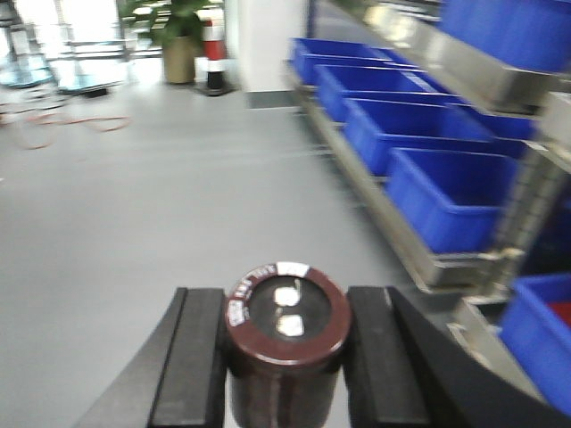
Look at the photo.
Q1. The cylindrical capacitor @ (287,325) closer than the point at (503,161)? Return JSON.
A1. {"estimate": true}

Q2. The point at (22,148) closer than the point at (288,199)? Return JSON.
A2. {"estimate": false}

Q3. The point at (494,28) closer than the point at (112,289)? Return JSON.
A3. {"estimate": true}

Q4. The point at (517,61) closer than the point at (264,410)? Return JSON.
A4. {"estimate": false}

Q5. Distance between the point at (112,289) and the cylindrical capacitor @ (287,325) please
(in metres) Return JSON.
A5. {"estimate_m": 1.59}

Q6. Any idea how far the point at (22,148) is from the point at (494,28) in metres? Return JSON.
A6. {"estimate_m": 2.36}

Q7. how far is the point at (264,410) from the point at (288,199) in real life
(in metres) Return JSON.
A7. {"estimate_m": 1.98}

